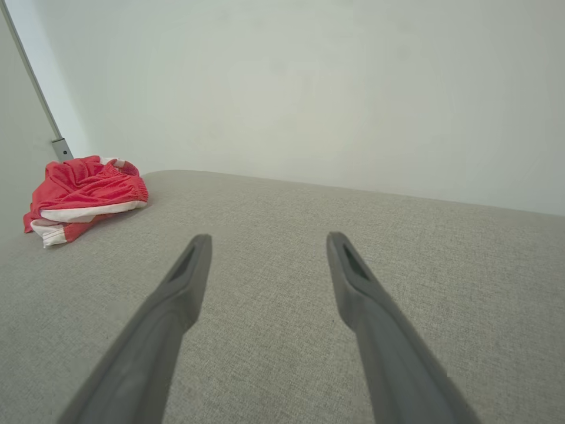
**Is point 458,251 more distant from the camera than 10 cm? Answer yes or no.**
Yes

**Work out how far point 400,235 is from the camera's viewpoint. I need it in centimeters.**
27.3 cm

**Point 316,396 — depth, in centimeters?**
15.0 cm

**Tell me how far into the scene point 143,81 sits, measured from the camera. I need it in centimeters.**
76.5 cm

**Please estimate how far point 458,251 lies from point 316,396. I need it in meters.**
0.174 m

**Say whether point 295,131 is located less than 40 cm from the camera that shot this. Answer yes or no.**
No

